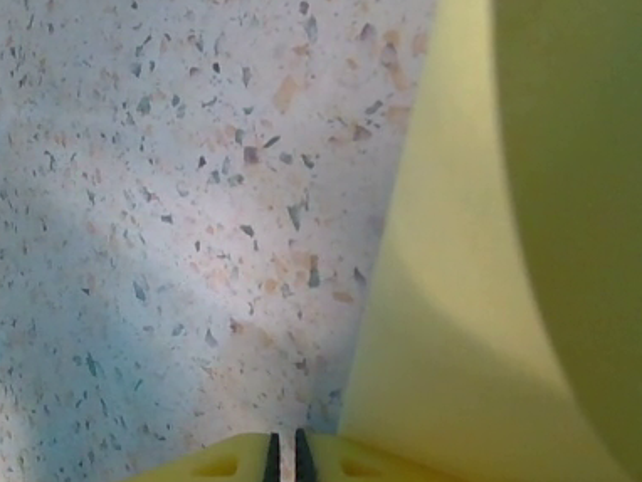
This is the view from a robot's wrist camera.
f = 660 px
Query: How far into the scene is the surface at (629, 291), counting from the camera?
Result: About 0.063 metres.
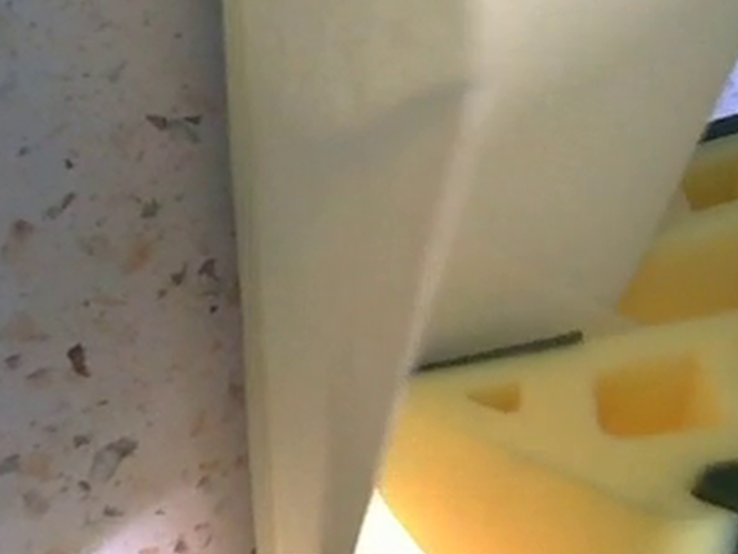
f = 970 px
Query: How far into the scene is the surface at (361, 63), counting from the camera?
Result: About 0.093 metres.
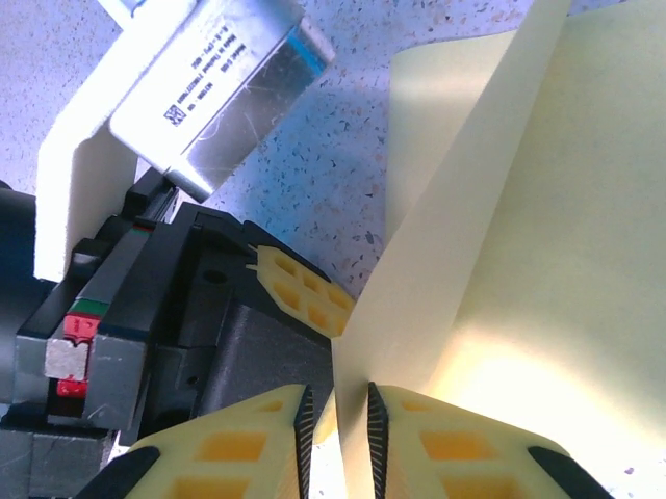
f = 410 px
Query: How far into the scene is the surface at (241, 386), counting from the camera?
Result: About 0.109 metres.
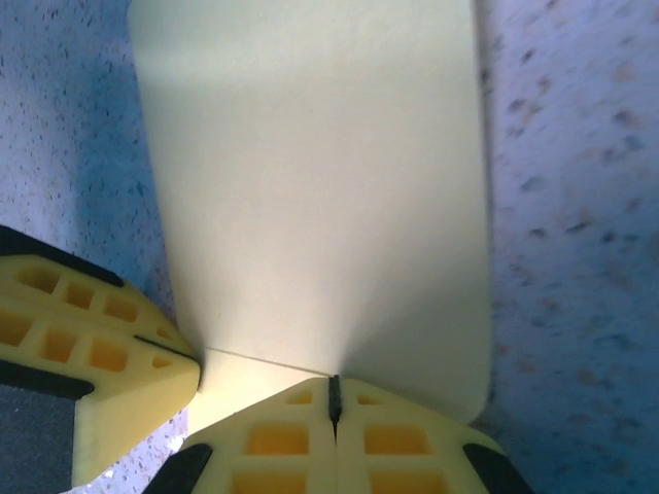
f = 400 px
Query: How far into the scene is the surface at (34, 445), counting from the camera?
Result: About 0.093 metres.
